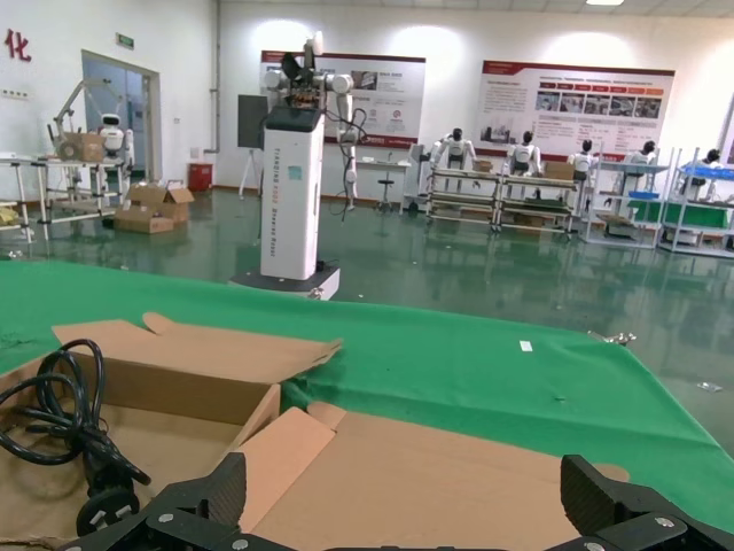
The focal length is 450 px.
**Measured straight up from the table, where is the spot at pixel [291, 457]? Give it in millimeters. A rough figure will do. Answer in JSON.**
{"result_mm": 24}

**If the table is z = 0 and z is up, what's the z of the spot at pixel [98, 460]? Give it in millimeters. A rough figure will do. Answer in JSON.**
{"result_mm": 30}

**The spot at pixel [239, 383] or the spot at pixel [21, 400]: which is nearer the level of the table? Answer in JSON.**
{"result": "spot at pixel [21, 400]"}

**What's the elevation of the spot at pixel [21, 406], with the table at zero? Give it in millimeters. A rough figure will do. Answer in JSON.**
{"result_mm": 16}

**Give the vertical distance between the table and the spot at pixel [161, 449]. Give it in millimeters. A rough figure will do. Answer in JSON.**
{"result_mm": 0}

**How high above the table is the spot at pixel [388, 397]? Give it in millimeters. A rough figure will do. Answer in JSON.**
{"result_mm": 0}

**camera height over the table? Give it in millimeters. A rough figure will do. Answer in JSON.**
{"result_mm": 272}

